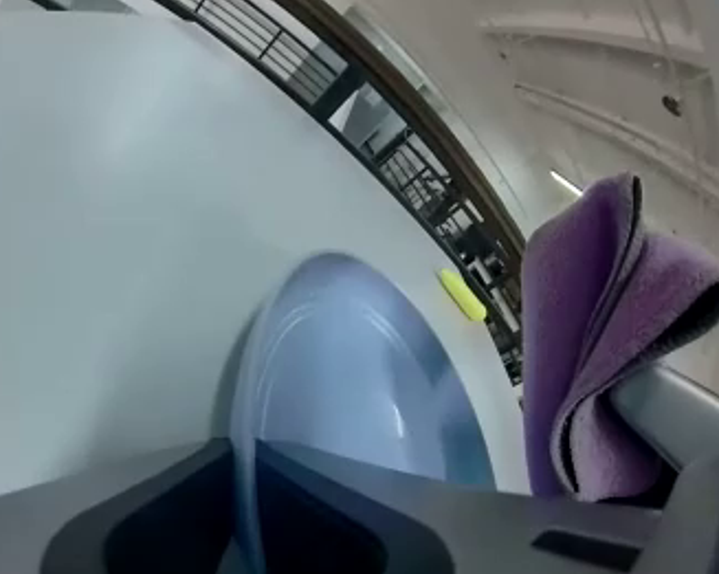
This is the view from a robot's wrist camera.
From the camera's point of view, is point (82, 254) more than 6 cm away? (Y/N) Y.
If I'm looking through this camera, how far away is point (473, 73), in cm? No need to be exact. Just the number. 562
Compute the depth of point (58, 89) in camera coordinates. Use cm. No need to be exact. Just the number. 14
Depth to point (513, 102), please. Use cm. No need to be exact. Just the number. 600
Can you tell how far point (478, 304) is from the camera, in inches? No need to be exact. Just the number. 30
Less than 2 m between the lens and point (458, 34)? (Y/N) N.
